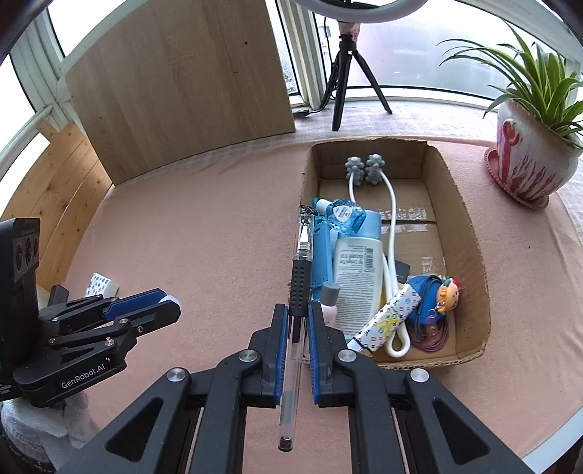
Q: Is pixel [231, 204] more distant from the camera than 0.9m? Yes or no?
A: no
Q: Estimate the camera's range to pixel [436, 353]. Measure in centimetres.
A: ~17.1cm
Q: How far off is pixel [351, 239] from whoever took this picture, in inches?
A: ~8.2in
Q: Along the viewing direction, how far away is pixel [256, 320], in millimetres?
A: ~241mm
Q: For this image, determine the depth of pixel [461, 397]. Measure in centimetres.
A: ~14.1cm
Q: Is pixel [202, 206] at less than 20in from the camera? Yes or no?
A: yes
